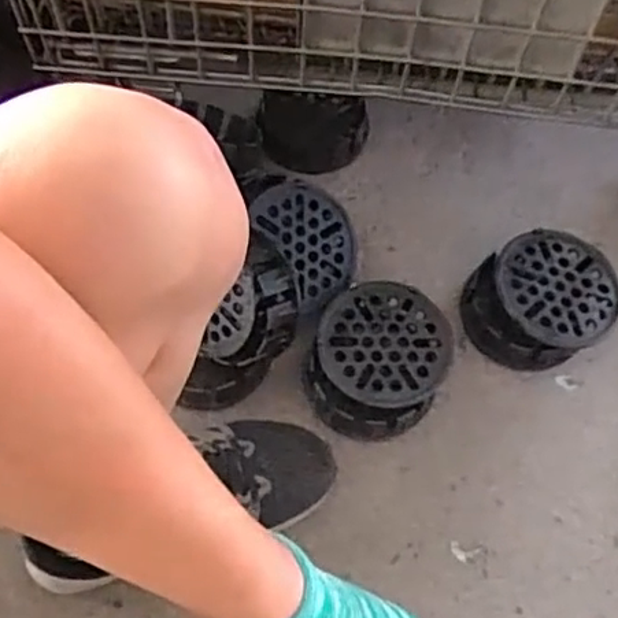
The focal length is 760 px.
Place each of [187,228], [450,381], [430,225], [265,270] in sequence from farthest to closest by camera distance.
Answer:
[430,225] > [450,381] > [265,270] > [187,228]

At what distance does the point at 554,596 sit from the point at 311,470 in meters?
0.256

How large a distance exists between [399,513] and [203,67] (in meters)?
0.472

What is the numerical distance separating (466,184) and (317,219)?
0.680 ft

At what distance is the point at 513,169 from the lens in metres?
0.897

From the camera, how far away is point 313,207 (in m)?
0.796

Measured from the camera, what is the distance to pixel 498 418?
77.7 centimetres

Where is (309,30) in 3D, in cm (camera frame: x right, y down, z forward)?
(0.0, -24.9, 67.6)

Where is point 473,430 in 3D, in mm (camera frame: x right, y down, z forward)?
(165, 122, 771)

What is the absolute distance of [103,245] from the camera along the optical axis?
30.7 cm

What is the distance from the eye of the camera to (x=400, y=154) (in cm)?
90.1

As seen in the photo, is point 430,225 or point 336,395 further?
point 430,225

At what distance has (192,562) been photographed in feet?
1.025

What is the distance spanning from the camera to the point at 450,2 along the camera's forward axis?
24.75 inches

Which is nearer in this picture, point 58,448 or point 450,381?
point 58,448

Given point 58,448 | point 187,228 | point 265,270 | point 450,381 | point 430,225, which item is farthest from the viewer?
point 430,225

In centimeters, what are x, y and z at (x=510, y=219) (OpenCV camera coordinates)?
(23.1, -10.2, 87.4)

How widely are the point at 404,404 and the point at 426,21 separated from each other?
34.9cm

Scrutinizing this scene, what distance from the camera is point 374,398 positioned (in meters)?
0.742

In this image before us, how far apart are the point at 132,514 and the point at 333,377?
1.547 ft

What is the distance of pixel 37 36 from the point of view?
0.714 m

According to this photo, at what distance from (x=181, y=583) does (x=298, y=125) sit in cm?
68.0

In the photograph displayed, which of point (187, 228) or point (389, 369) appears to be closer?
point (187, 228)
